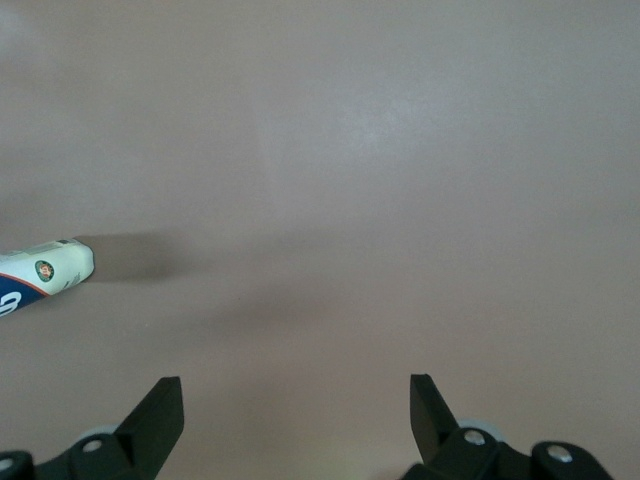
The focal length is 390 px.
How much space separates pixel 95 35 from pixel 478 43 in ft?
1.826

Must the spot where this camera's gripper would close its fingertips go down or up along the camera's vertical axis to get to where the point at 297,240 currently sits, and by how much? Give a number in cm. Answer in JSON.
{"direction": "up", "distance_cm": 6.1}

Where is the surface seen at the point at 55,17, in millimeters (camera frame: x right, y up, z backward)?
(-384, 322, -552)

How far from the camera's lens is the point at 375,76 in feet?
1.856

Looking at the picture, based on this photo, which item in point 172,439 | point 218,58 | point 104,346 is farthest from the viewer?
point 104,346

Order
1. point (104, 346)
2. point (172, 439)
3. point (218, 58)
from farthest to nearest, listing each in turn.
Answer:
point (104, 346) → point (218, 58) → point (172, 439)

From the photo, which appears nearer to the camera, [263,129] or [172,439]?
[172,439]

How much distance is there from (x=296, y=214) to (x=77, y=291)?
37.8cm

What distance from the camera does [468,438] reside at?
0.341 feet

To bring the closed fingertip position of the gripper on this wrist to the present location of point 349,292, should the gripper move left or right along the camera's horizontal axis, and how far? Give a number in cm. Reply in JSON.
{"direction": "right", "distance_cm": 5.4}

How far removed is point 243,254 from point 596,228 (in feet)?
1.832

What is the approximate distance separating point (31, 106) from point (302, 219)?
1.438 feet

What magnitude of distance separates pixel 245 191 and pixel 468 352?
1.469 feet

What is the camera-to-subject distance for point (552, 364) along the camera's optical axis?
2.112 ft

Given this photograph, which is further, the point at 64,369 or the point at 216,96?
the point at 64,369

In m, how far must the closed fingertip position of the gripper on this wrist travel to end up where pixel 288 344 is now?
0.488

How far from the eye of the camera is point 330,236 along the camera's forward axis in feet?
1.989

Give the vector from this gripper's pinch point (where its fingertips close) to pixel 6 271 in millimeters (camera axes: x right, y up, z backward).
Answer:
(-351, 25, -275)

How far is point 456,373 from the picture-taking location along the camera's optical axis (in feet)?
2.122

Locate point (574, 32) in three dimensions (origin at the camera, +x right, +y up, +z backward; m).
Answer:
(0.365, 0.303, -0.556)

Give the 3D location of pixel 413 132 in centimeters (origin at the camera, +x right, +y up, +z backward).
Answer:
(13.7, 16.4, -57.9)

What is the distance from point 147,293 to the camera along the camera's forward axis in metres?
0.623

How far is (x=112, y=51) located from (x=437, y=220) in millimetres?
546

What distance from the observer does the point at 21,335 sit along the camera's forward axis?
0.634 meters

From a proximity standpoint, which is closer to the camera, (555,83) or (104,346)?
(555,83)

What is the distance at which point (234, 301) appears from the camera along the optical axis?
625mm

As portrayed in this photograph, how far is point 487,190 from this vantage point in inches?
23.40
